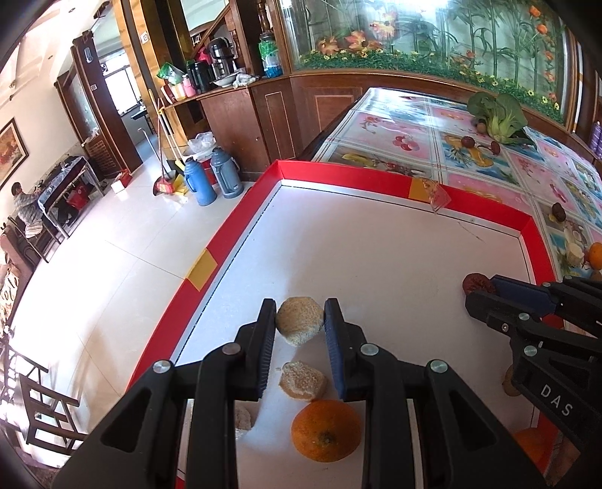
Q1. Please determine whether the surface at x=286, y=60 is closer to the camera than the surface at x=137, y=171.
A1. Yep.

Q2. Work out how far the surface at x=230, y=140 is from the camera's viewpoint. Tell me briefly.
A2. It's roughly 1.42 m from the lens.

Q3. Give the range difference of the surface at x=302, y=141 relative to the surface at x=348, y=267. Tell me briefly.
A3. 1.26 m more distance.

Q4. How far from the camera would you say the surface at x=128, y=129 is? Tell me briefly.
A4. It's about 2.65 m away.

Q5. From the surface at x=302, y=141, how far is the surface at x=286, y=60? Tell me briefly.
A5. I'd say 0.56 m.

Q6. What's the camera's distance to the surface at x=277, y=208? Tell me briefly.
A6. 0.20 m from the camera.

